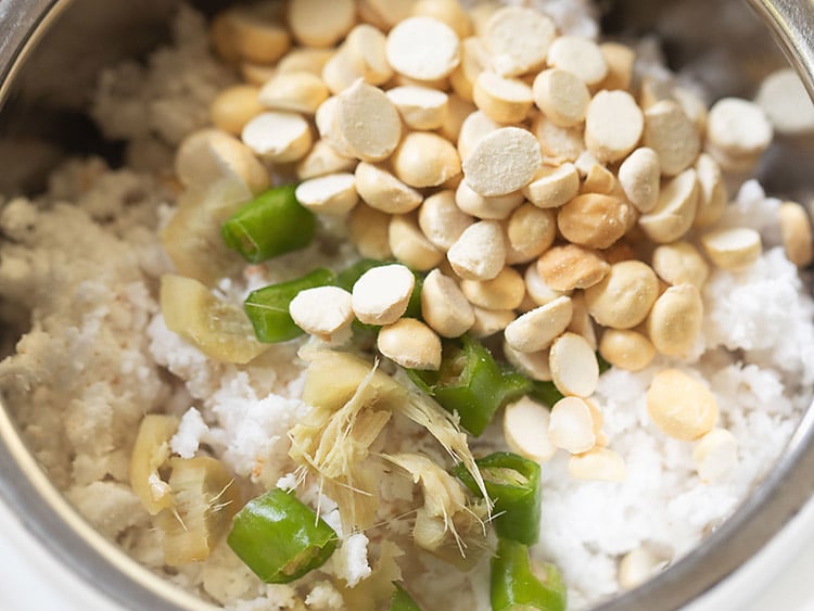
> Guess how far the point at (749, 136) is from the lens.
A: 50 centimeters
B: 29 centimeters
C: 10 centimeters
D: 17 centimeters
D
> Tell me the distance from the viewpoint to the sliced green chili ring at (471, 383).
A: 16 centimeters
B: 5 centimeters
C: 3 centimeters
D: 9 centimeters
A
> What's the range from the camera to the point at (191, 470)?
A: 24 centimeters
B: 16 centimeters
B
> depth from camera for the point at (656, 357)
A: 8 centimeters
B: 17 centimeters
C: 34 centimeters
B
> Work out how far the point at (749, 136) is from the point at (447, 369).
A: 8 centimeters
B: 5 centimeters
B
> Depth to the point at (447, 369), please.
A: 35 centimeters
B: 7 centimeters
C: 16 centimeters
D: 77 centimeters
C
